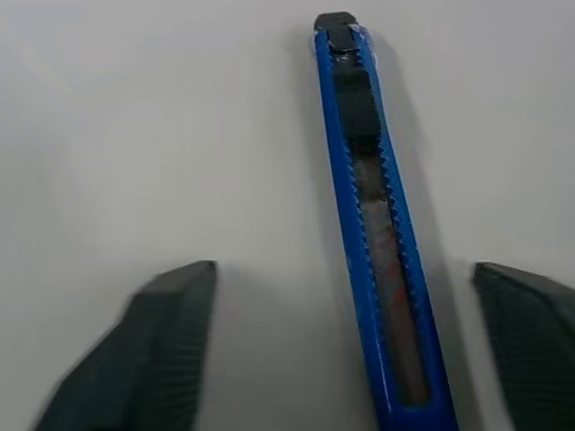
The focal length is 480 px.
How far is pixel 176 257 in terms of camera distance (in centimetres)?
11.3

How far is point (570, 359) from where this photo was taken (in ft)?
0.207

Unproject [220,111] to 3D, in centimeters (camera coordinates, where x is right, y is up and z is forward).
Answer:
(-1.8, 2.8, 13.5)

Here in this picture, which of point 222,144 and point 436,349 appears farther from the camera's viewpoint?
point 222,144

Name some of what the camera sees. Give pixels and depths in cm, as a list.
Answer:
- blue cutter [377, 237]: 10.4 cm

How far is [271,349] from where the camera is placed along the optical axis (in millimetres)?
99

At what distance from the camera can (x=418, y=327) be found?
3.72 inches

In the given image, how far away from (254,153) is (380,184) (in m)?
0.035

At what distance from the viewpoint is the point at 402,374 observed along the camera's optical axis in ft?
0.297

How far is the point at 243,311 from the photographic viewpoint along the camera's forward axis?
10.4 cm

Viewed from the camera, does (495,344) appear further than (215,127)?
No

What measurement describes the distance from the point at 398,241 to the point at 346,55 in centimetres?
5.5

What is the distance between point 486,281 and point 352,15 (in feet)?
0.319

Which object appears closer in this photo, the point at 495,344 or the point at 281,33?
the point at 495,344

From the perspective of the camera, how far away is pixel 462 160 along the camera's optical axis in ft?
0.393

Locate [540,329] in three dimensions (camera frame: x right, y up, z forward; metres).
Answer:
(0.040, -0.018, 0.072)

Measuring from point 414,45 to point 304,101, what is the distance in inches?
1.55

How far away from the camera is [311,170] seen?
0.399 feet
